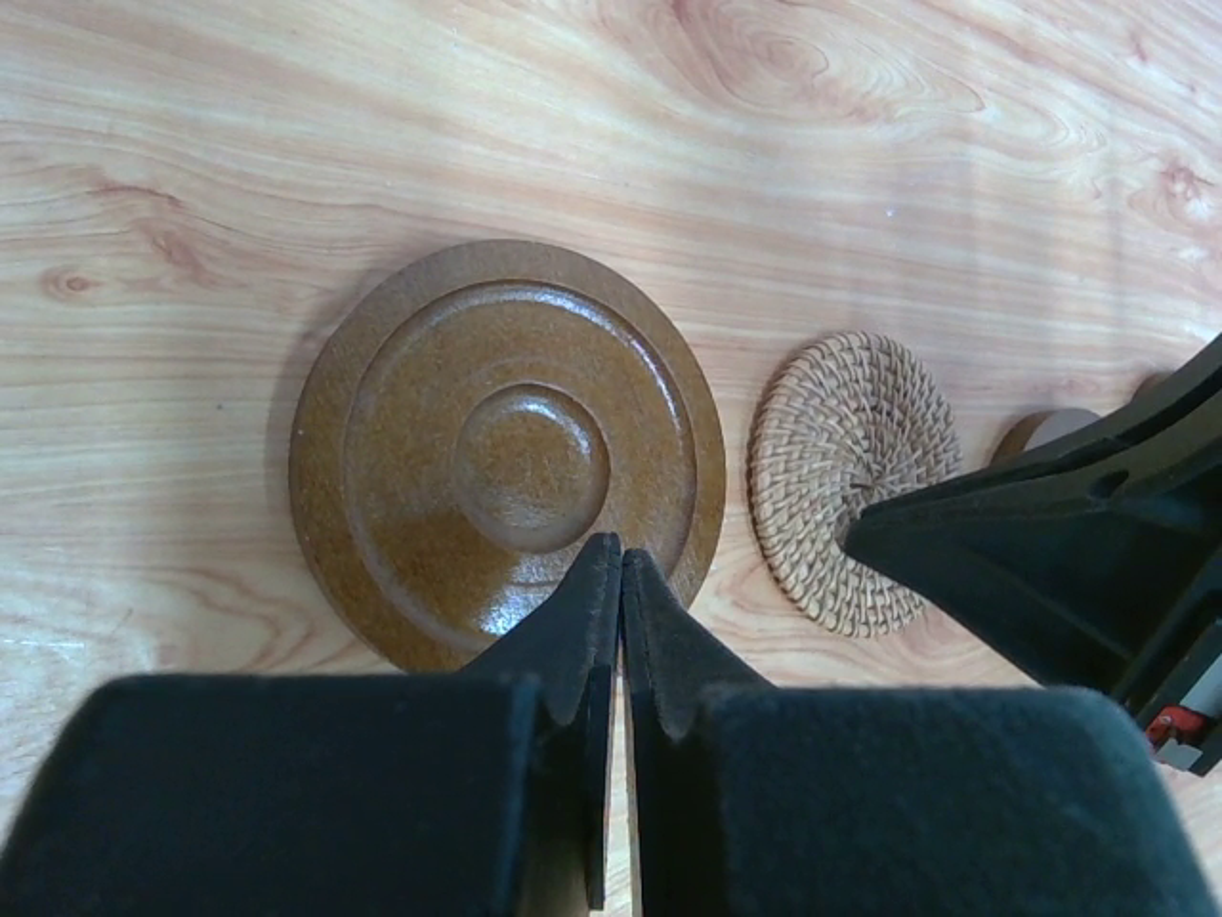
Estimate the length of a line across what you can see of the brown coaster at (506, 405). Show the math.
True size ≈ 10.7 cm
Edges: (292, 502), (707, 387)
Apparent size = sqrt((707 - 292)^2 + (502 - 387)^2) = 431 px
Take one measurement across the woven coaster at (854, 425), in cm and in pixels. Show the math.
True size ≈ 9.8 cm
Edges: (812, 618), (884, 339)
Apparent size = sqrt((884 - 812)^2 + (618 - 339)^2) = 288 px
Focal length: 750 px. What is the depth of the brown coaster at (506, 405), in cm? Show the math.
Distance = focal length * true size / apparent size = 750 * 10.7 / 431 = 18.6 cm
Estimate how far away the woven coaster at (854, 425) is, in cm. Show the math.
Distance = focal length * true size / apparent size = 750 * 9.8 / 288 = 25.5 cm
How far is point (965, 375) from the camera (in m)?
0.280
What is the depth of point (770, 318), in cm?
23.2
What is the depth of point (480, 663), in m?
0.085
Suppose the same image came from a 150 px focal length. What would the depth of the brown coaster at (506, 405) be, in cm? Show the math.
Distance = focal length * true size / apparent size = 150 * 10.7 / 431 = 3.7 cm
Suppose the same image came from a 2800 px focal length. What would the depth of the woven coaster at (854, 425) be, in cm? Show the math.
Distance = focal length * true size / apparent size = 2800 * 9.8 / 288 = 95.3 cm
